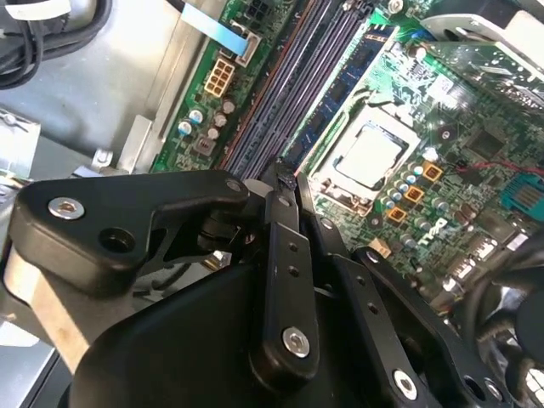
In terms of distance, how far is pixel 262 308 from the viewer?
7.0 cm

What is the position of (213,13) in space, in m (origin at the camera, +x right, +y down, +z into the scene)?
(-0.032, -0.106, 0.186)

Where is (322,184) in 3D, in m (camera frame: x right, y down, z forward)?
(0.035, -0.012, 0.227)

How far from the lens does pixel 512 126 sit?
0.218 metres

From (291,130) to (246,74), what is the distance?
4.2 cm

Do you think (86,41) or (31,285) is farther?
(86,41)

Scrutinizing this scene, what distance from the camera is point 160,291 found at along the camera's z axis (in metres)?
0.275

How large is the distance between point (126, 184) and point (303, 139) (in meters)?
0.108

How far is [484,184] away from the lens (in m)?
0.238

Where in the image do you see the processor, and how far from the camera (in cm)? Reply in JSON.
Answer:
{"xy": [371, 156], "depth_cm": 21.7}

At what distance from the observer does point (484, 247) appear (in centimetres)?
25.7

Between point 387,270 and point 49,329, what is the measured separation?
0.096 metres

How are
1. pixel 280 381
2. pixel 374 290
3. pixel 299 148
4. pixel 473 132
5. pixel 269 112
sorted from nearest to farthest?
pixel 280 381, pixel 374 290, pixel 299 148, pixel 269 112, pixel 473 132

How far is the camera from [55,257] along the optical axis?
0.064 metres

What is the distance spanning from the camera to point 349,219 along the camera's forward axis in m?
0.244

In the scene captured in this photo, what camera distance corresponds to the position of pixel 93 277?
0.210 feet

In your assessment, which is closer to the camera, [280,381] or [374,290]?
[280,381]

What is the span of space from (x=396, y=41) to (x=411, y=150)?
67 mm
